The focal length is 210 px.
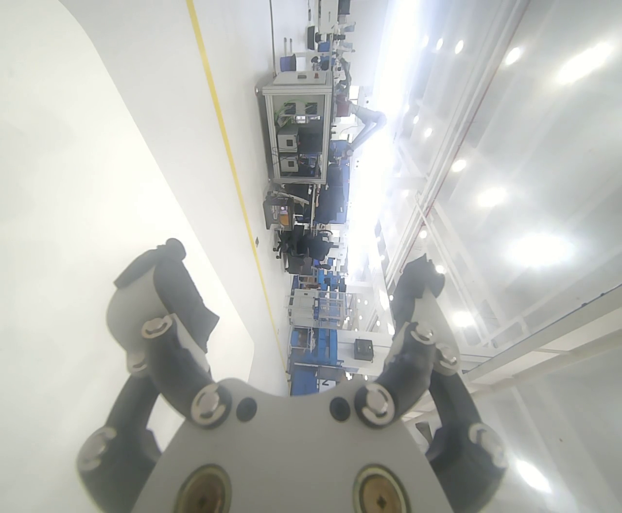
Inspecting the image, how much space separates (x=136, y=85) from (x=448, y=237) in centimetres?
633.4

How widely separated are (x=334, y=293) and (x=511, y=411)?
14.062 feet

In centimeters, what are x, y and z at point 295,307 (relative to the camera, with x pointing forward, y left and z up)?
(621.9, 9.8, -151.2)

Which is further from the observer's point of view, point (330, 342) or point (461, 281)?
point (330, 342)

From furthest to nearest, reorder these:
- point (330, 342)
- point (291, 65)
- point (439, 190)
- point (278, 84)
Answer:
point (330, 342) > point (439, 190) > point (291, 65) > point (278, 84)

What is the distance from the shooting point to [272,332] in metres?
4.226

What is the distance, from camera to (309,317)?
637.7cm

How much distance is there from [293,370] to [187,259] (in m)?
6.407

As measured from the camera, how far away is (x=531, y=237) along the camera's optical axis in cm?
361.6

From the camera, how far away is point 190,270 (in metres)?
0.427

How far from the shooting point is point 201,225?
5.393ft

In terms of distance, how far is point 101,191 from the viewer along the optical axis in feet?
0.814

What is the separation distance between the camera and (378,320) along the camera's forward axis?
277.47 inches

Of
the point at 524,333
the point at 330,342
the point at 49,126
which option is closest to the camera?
the point at 49,126

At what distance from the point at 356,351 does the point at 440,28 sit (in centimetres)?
832.5

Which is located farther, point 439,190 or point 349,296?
point 349,296

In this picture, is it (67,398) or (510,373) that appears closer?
(67,398)

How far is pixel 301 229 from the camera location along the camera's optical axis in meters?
3.940

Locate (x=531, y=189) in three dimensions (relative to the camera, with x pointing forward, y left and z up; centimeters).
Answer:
(363.3, -390.5, 110.0)

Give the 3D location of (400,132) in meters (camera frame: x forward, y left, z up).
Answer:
(6.234, -2.922, 3.508)

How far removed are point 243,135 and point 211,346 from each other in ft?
7.709

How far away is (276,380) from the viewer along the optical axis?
192.40 inches

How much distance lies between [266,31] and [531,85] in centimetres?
451.6
